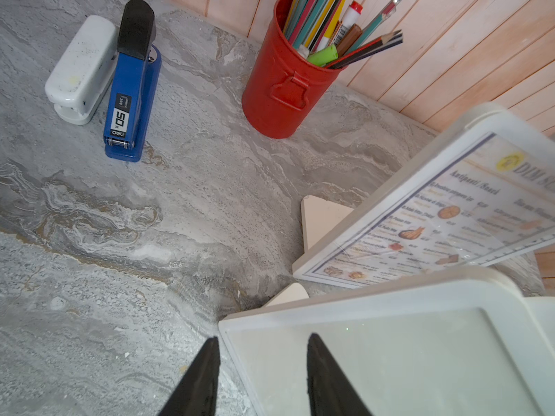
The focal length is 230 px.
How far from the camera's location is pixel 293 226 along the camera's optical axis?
0.30m

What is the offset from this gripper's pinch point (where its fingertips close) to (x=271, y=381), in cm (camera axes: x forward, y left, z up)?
(9.7, 0.0, -8.2)

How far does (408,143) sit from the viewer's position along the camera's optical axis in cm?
46.7

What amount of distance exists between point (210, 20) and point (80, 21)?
0.532ft

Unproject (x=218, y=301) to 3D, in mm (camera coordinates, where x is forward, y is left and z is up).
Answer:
(237, 62, -91)

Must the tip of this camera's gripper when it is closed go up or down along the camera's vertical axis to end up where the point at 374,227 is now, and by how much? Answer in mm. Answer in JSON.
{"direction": "up", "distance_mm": 37}

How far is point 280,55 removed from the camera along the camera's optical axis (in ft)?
0.77

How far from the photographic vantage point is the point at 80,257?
0.20 metres

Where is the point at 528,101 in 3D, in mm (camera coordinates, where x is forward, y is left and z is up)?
(494, -489, 195)

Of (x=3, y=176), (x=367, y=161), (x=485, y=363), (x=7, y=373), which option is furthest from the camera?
(x=367, y=161)

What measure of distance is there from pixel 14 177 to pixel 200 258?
177 millimetres

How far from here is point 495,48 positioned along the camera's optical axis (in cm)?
40.9

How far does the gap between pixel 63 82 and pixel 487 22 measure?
0.56 metres

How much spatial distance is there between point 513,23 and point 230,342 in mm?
571

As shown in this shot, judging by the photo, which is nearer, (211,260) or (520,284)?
(211,260)

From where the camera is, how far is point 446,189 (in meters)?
0.17

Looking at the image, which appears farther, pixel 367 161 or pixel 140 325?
pixel 367 161

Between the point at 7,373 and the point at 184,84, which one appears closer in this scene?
the point at 7,373

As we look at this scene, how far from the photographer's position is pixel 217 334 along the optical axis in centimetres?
22.8

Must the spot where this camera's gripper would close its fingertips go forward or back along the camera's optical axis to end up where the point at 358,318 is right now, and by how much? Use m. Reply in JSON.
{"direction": "forward", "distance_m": 0.022}

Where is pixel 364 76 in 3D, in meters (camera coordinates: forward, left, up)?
(0.452, -0.159, 0.230)

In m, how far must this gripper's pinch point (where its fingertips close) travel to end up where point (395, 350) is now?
0.06

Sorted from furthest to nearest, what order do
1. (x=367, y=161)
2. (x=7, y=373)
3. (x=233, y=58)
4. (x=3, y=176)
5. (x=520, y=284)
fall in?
(x=520, y=284), (x=367, y=161), (x=233, y=58), (x=3, y=176), (x=7, y=373)

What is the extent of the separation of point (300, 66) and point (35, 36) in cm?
28.0

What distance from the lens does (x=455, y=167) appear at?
0.15 metres

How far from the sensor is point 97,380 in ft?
0.59

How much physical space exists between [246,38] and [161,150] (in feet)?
0.76
